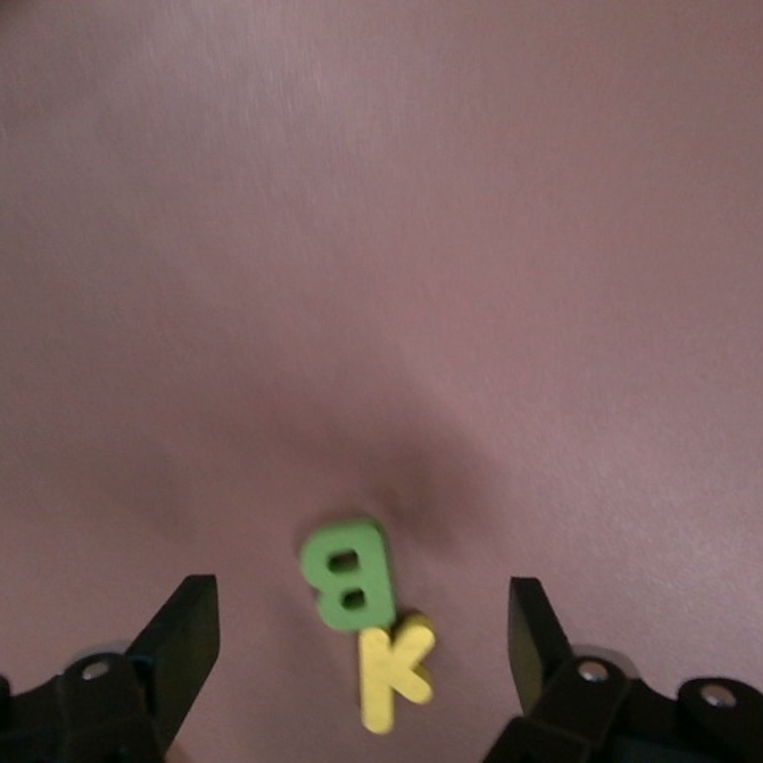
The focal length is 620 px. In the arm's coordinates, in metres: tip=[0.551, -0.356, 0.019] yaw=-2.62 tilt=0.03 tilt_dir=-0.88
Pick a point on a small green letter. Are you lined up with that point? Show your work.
Small green letter: at (344, 560)
Spot straight below the gripper: (366, 595)
Error right in the image ≈ -0.007 m
Error up in the image ≈ 0.008 m
Image right, in the arm's axes = (cos(yaw), sin(yaw)) = (cos(-2.62), sin(-2.62)) = (-0.867, -0.498)
Image up, in the arm's axes = (-sin(yaw), cos(yaw)) = (0.498, -0.867)
Move = error right × image right + error up × image up = -0.007 × (-0.867, -0.498) + 0.008 × (0.498, -0.867) = (0.010, -0.003) m
Goal = tip + move = (0.551, -0.356) + (0.010, -0.003) = (0.561, -0.359) m
Distance to move = √(0.010² + (-0.003)²) = 0.010 m
Lined up (within 0.02 m)? 0.010 < 0.02, so yes
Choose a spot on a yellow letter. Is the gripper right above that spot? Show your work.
Yellow letter: at (390, 660)
Spot straight below the gripper: (366, 595)
Error right in the image ≈ 0.007 m
Error up in the image ≈ -0.020 m
Image right, in the arm's axes = (cos(yaw), sin(yaw)) = (cos(-2.62), sin(-2.62)) = (-0.867, -0.498)
Image up, in the arm's axes = (-sin(yaw), cos(yaw)) = (0.498, -0.867)
Move = error right × image right + error up × image up = 0.007 × (-0.867, -0.498) + (-0.020) × (0.498, -0.867) = (-0.016, 0.014) m
Goal = tip + move = (0.551, -0.356) + (-0.016, 0.014) = (0.535, -0.342) m
Distance to move = √((-0.016)² + 0.014²) = 0.021 m
Lined up (within 0.02 m)? 0.021 ≥ 0.02, so no
